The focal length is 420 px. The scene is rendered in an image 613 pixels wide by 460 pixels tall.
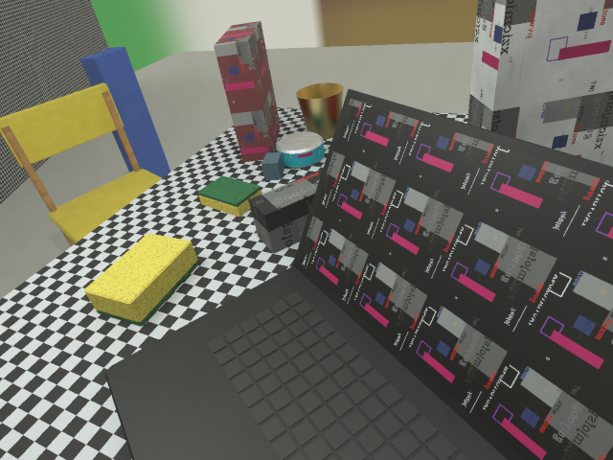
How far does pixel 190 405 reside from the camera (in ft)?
1.253

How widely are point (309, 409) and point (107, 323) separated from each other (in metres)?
0.277

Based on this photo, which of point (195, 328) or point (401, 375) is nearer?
point (401, 375)

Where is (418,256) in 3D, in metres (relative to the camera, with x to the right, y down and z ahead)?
(0.099, 0.023, 0.375)

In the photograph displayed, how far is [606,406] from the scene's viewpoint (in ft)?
0.861

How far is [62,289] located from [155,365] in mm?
229

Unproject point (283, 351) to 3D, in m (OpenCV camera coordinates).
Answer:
(-0.023, 0.119, 0.416)

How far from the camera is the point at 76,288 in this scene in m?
0.561

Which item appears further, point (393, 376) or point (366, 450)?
point (393, 376)

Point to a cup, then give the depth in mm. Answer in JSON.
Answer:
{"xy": [321, 108], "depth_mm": 783}

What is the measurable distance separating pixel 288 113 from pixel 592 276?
0.793 metres

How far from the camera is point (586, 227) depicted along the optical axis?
27.4 centimetres

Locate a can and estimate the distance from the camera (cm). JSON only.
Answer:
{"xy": [301, 149], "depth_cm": 72.6}

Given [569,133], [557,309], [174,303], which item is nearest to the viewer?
[557,309]

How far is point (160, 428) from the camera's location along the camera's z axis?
1.206ft

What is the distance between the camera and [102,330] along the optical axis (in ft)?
1.614

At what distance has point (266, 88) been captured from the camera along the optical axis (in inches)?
31.27

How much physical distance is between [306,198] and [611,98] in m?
0.339

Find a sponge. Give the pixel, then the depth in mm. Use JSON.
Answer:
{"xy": [143, 279], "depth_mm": 493}

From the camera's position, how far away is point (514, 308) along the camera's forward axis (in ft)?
1.011
